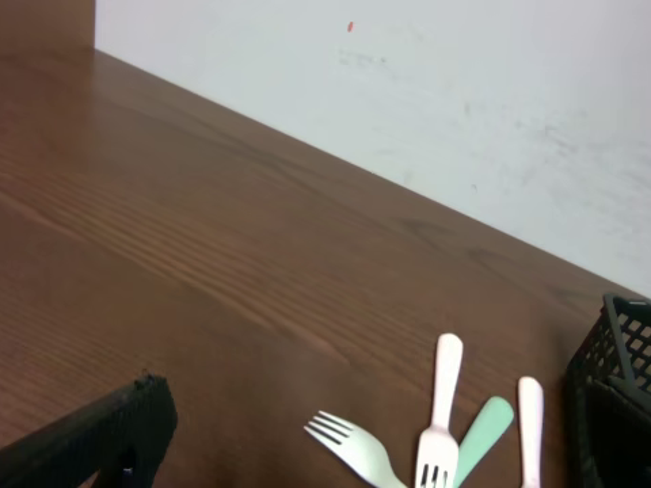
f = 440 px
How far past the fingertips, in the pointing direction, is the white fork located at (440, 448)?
Estimated 13.8 cm.
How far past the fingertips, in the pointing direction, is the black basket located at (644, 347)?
Estimated 23.0 cm.
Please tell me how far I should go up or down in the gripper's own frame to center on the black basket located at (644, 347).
The up/down offset of the black basket located at (644, 347) from the tool axis, in gripper coordinates, is 17.4 cm down.
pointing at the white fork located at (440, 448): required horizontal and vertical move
Move 4.5 cm right and 18.5 cm down to align with the white fork located at (440, 448).
